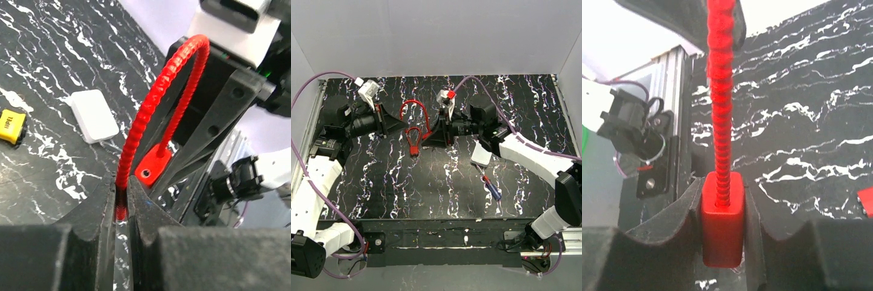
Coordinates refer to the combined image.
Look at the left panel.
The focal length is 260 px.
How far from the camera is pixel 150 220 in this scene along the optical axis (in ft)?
0.266

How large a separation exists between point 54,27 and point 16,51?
0.130m

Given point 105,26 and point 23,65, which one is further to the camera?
point 105,26

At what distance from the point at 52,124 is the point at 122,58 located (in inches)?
11.60

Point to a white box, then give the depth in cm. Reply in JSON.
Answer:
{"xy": [94, 115], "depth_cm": 51.1}

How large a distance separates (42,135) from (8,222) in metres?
0.156

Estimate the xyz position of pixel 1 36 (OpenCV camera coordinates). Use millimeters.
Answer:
(-274, -207, 476)

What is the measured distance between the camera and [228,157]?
2.589 ft

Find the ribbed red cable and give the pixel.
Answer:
(157,91)

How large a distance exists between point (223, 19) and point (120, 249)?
39.7 centimetres

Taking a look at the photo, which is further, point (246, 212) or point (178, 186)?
point (246, 212)

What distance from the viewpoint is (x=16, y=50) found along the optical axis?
0.484m

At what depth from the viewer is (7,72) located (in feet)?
1.494

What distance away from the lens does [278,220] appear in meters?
0.818

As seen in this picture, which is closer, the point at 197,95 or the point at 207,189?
the point at 197,95

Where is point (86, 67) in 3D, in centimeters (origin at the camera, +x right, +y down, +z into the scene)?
(-13.3, -17.5, 58.2)

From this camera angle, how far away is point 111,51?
2.153ft

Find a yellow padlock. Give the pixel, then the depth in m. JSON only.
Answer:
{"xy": [9, 125], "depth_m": 0.393}

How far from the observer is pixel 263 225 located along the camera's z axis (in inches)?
29.97

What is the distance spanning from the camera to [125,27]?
73.4cm
